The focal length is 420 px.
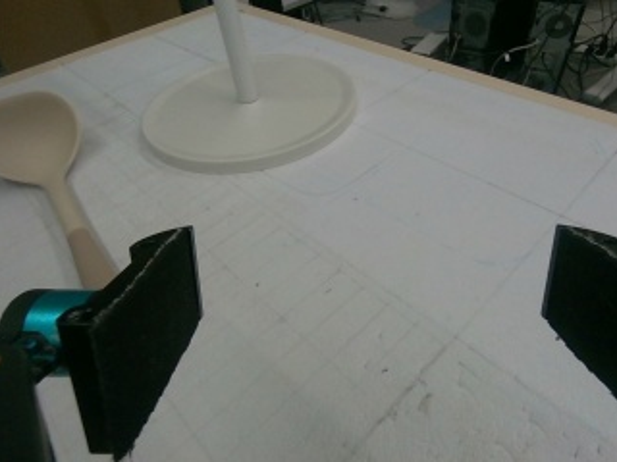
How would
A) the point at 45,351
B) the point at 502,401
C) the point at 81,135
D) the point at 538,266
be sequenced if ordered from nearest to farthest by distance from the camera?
the point at 45,351 < the point at 502,401 < the point at 538,266 < the point at 81,135

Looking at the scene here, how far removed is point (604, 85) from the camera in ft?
4.585

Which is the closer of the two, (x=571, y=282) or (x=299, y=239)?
(x=571, y=282)

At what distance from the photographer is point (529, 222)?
0.267 metres

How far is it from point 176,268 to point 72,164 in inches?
14.03

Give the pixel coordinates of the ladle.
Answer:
[35, 164]

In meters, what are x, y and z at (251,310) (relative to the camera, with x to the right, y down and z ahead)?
(-0.033, 0.047, 0.246)

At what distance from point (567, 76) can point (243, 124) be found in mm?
1671

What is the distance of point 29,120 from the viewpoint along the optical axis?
391 mm

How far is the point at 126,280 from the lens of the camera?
0.248ft

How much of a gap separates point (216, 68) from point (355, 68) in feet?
0.513

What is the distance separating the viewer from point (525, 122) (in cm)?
35.1

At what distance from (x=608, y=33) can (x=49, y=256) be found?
7.196ft

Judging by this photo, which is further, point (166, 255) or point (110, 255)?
point (110, 255)

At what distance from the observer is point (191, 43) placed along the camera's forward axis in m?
0.580

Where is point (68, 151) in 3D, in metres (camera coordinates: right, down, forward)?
(-0.214, -0.072, 0.383)

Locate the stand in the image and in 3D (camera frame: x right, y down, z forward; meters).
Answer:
(251, 110), at (-0.053, -0.113, 0.397)

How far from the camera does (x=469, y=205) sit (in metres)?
0.286

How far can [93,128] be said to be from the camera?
0.433 m
